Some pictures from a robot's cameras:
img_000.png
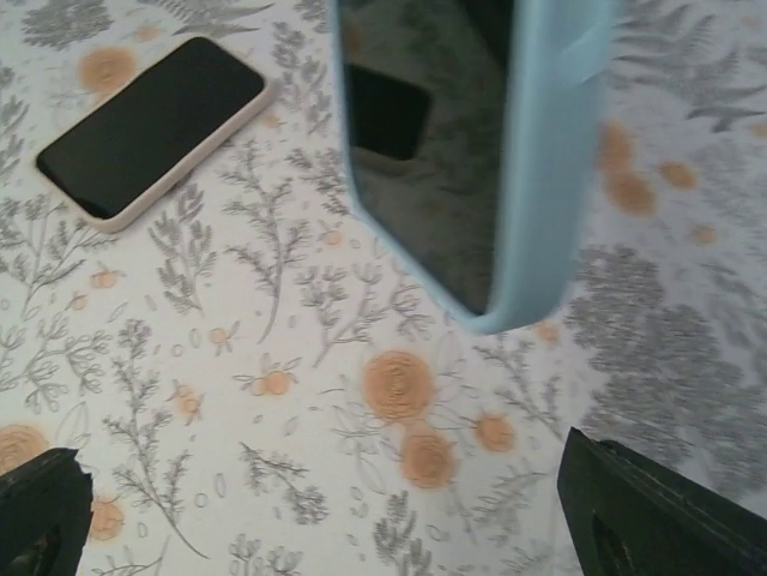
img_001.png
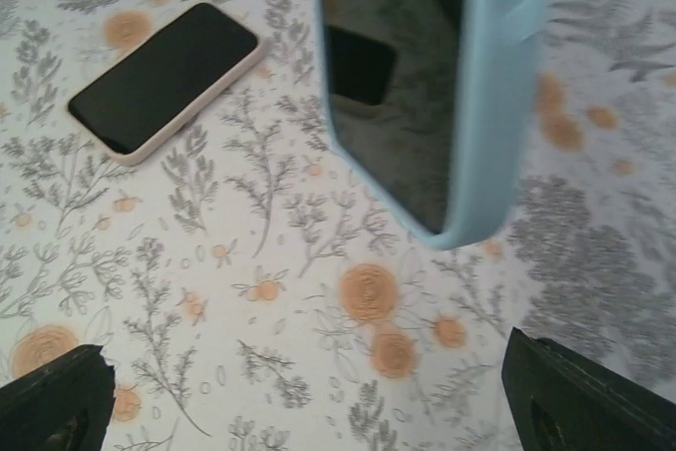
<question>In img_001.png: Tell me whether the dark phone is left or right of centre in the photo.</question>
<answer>left</answer>
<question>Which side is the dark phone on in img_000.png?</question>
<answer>left</answer>
